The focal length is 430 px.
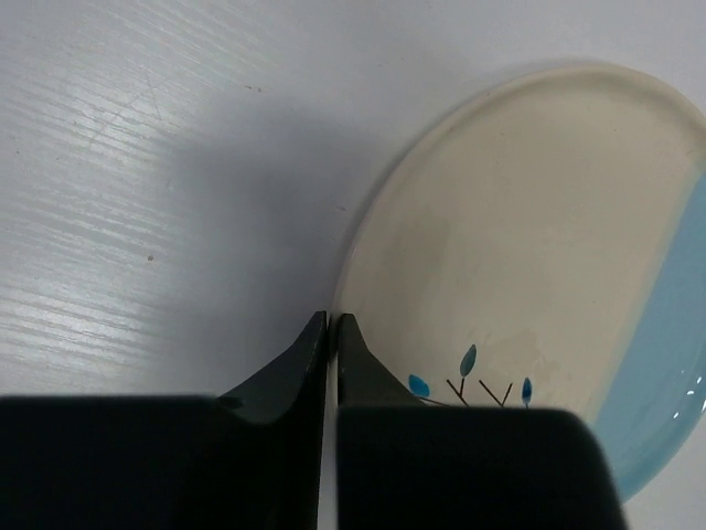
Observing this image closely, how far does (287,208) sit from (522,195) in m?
0.09

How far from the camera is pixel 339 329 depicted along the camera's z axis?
0.413 ft

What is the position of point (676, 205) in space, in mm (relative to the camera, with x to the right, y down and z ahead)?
(139, -26, 183)

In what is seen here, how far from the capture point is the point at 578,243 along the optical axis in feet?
0.57

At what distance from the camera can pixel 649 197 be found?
0.583 feet

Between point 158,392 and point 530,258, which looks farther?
point 530,258

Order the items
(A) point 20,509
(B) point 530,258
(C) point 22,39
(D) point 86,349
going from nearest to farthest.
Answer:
(A) point 20,509 → (C) point 22,39 → (D) point 86,349 → (B) point 530,258

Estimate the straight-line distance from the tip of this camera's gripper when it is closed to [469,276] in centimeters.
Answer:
5.4

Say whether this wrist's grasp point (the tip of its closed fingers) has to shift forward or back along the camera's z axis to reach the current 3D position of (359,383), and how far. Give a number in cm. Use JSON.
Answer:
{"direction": "back", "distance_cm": 6.5}

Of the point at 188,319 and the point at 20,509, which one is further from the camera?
the point at 188,319

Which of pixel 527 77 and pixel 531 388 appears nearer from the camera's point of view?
pixel 527 77

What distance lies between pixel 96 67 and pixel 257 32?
4.6 cm

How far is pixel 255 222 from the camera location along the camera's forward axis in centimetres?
14.1

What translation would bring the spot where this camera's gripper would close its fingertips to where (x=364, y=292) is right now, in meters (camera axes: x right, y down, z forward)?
(0.011, -0.009, 0.004)

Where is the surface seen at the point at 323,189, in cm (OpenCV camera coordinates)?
(-0.9, -2.6, 14.4)

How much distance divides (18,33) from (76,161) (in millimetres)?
34

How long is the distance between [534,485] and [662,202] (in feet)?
0.64

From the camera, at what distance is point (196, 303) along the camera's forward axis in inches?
5.56

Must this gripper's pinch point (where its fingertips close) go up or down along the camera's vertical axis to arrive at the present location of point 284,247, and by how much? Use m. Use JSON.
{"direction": "up", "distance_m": 0.024}

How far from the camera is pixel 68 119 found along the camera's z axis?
12.0 cm

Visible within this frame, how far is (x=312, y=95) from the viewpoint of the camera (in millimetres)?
137

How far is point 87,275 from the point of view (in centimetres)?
13.0

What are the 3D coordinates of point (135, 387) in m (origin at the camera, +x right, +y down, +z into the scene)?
(-0.071, 0.039, 0.141)

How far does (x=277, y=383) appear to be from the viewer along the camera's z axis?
0.278 ft

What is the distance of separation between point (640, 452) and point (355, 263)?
0.589 feet

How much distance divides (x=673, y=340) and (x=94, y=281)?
0.24 m

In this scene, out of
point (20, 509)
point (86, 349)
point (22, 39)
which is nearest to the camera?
point (20, 509)
